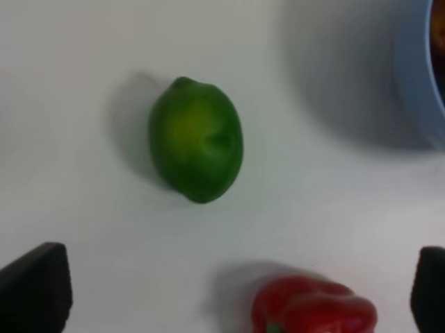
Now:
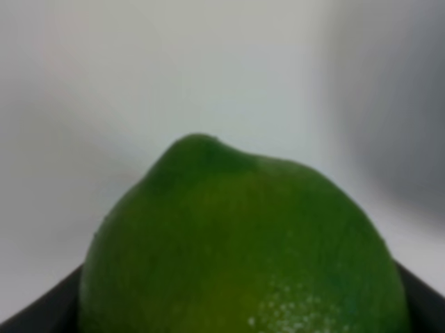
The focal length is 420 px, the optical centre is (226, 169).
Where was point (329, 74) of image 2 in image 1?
[297, 39]
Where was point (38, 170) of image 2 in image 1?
[112, 67]
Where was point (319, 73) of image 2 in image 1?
[292, 38]
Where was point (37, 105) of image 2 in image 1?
[117, 25]
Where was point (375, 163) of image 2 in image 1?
[317, 98]
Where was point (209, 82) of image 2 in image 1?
[227, 31]
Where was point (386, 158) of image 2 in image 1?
[324, 96]
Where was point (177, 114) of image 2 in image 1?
[204, 47]
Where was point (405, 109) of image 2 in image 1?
[337, 69]
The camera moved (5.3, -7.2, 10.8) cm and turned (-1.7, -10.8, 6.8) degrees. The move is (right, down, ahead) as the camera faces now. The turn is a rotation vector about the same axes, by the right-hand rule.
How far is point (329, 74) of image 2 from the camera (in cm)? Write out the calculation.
Same point in image 1: (297, 39)
Lens distortion: small
Corrected for the turn = (297, 39) rotated by (1.7, 10.8, -6.8) degrees = (365, 6)
Disparity in y = 6 − 74 = -68 px
Pixels from centre = 6 − 169 = -163 px
Depth = (focal length × move down − pixels from centre × move ahead) ÷ disparity = (420 × (-7.2) − (-163) × 10.8) ÷ (-68) = (-3024 − (-1760.4)) ÷ (-68) = -1263.6 ÷ (-68) = 18.6 cm
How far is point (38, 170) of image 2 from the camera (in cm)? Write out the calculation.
Same point in image 1: (112, 67)
Lens distortion: small
Corrected for the turn = (112, 67) rotated by (1.7, 10.8, -6.8) degrees = (182, 67)
Disparity in x = 182 − 38 = 144 px
Pixels from centre = 182 − 226 = -44 px
Depth = (focal length × move right − pixels from centre × move ahead) ÷ disparity = (420 × 5.3 − (-44) × 10.8) ÷ 144 = (2226 − (-475.2)) ÷ 144 = 2701.2 ÷ 144 = 18.8 cm
